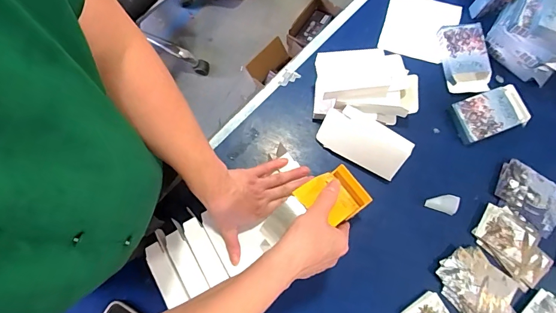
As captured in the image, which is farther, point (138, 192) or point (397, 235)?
point (397, 235)

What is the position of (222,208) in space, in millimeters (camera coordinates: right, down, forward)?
(-75, 71, 497)

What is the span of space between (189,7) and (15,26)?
159.2 centimetres

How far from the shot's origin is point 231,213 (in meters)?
0.510

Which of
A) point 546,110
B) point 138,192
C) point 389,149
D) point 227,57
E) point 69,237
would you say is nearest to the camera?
point 69,237

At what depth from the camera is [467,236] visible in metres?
0.639

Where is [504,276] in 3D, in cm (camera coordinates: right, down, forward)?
(38.1, 20.2, 62.1)

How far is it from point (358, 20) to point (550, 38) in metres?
0.324

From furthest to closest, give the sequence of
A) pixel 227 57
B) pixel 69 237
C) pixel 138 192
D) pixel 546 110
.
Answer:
pixel 227 57 > pixel 546 110 > pixel 138 192 > pixel 69 237

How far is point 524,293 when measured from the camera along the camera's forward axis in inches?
24.24

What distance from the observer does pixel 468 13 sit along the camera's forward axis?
753 millimetres

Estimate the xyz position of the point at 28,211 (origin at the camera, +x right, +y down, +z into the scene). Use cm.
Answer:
(-14.8, 3.3, 21.9)

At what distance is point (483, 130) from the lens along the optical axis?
660 millimetres

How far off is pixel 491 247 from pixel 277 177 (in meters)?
0.390

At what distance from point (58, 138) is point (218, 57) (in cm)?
143.0

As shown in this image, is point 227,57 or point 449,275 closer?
point 449,275

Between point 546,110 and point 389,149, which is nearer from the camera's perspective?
point 389,149

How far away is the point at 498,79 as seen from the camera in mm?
721

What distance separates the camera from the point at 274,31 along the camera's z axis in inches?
62.60

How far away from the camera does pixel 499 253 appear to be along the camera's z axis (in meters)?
0.627

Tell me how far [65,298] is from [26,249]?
65 millimetres

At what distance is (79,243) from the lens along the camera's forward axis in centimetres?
26.7

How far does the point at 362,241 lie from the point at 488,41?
44.5 cm
